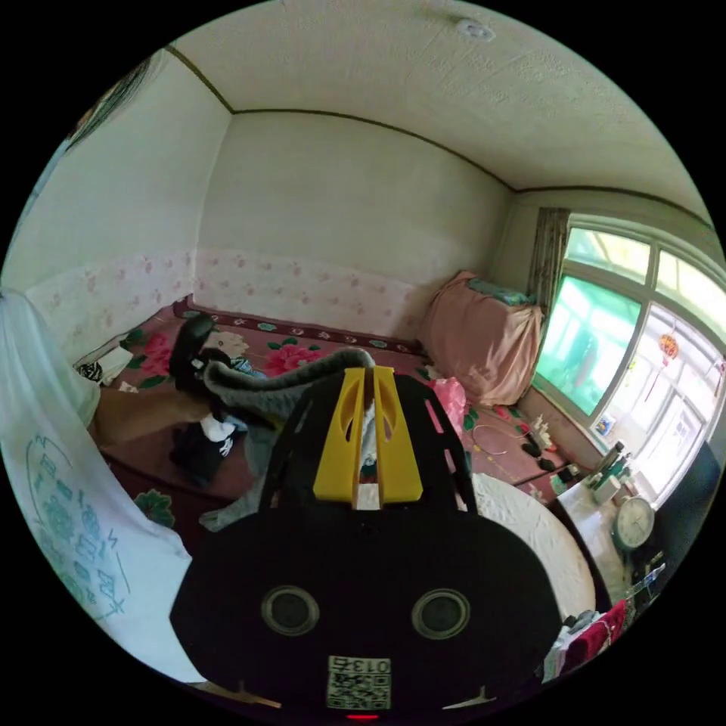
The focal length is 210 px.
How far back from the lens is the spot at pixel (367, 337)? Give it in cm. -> 249.1cm.
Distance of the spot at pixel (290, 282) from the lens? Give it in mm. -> 2022mm.
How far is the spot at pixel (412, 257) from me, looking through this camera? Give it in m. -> 1.984m.
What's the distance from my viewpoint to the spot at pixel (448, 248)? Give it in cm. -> 193.4cm.
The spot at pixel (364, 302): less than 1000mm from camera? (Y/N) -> N.
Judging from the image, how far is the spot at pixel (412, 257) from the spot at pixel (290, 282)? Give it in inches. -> 50.8in.
